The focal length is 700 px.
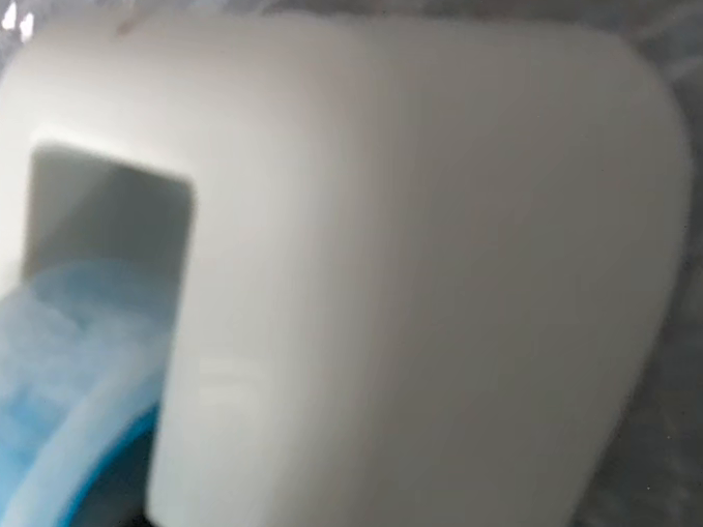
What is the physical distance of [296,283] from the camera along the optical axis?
4.9cm

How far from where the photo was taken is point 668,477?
3.42 inches

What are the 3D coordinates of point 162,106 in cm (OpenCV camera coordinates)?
(-1.4, -1.2, 5.5)

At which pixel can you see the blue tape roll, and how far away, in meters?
(0,459), 0.052 meters

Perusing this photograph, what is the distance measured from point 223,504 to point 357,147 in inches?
1.02

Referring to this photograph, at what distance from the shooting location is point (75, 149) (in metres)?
0.060

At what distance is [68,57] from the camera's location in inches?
2.42

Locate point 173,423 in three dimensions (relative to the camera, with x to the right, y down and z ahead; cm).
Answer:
(-1.3, 1.2, 5.3)

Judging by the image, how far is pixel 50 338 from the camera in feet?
0.189

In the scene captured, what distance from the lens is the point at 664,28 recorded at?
0.281ft

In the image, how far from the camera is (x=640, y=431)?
8.8 centimetres

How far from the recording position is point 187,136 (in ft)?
0.174
